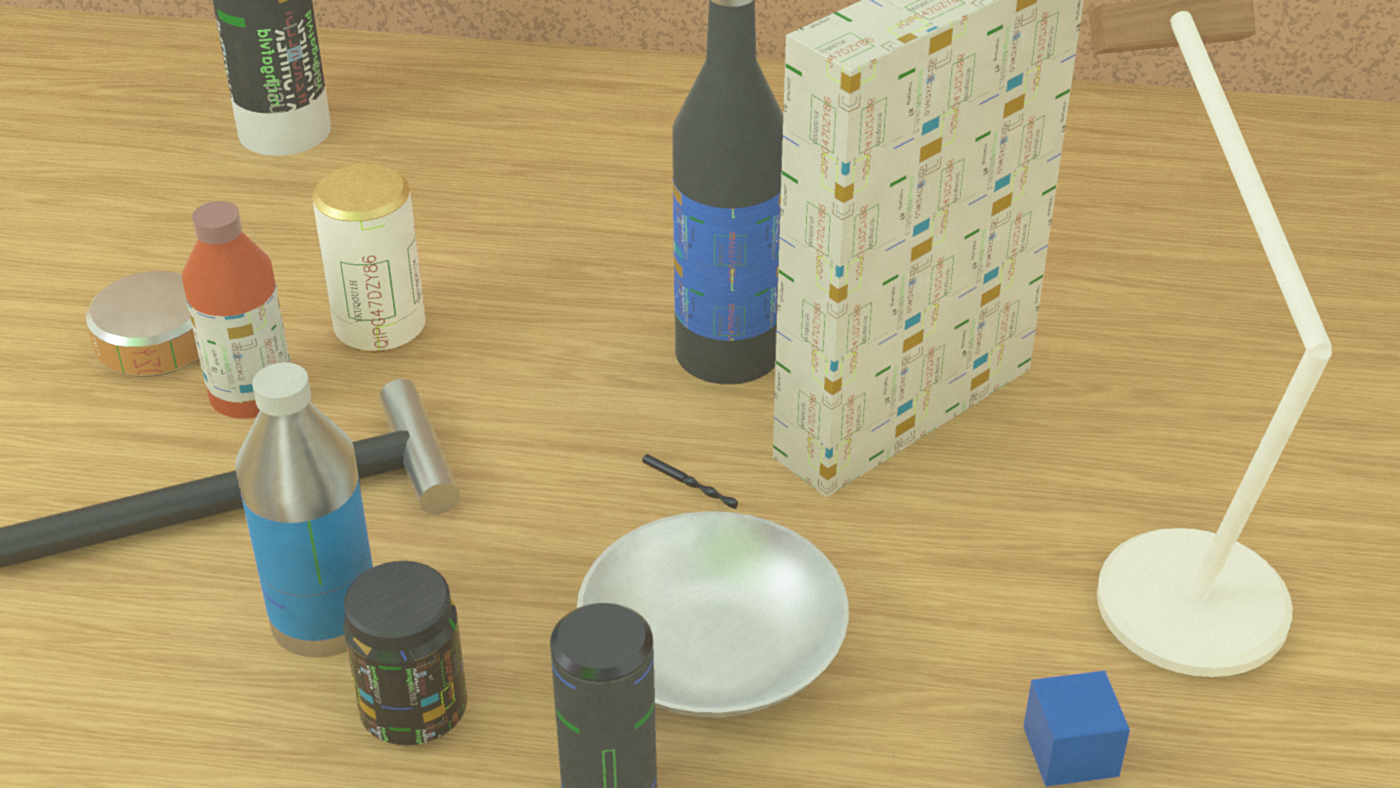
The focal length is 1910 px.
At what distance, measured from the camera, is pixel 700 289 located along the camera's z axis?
4.217 feet

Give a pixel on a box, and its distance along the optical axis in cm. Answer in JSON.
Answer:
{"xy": [912, 218], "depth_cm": 114.9}

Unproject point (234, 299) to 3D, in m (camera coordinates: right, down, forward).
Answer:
(-0.303, -0.061, 1.241)

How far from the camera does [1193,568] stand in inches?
46.20

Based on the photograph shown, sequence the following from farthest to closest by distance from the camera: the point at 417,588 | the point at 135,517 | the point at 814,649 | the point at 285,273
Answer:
the point at 285,273, the point at 135,517, the point at 814,649, the point at 417,588

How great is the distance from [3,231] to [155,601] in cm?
43.7

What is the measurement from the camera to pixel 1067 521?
4.036 feet

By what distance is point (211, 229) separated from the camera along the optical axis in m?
1.221

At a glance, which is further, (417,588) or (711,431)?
(711,431)

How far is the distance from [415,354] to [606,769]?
0.446 m

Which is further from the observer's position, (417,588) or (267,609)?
(267,609)

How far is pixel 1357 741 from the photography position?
109.4cm

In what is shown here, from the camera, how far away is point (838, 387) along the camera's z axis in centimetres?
118.9

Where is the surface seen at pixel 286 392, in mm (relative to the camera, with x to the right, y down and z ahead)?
(-225, -1, 1037)

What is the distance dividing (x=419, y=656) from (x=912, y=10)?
0.456 meters

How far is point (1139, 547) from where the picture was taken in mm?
1187

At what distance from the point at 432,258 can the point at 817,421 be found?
0.380 meters

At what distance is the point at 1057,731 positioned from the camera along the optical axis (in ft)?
3.428
